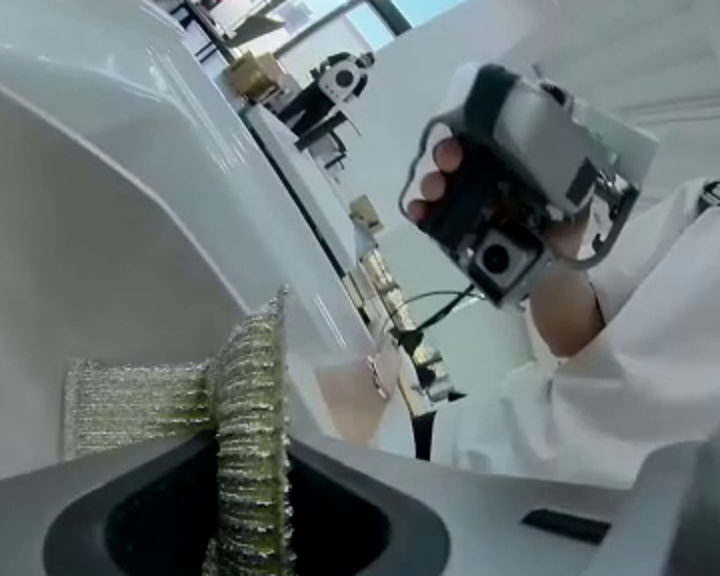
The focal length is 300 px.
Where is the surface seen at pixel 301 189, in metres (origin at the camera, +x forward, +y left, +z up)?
(0.593, 0.112, 0.203)

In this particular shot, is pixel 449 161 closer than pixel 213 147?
Yes

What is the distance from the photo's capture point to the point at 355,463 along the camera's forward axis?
81 mm

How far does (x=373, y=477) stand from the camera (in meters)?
0.076

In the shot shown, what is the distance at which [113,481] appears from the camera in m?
0.052

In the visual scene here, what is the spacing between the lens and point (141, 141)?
0.144 meters

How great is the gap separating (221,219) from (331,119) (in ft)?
2.679

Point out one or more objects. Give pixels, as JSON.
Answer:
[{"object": "scrubber", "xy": [255, 463]}]

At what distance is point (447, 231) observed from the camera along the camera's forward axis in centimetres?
19.0

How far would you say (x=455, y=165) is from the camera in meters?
0.152

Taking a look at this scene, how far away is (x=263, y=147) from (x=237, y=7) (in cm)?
512.7

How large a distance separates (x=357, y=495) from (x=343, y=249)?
59.0 cm

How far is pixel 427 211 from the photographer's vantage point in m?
0.175

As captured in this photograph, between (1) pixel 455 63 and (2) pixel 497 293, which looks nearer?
(2) pixel 497 293

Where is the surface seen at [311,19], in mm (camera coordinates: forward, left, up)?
(3825, 419, 4212)

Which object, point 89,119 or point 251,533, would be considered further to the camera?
point 89,119

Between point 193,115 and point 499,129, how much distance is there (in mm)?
207

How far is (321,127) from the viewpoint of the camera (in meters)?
0.865
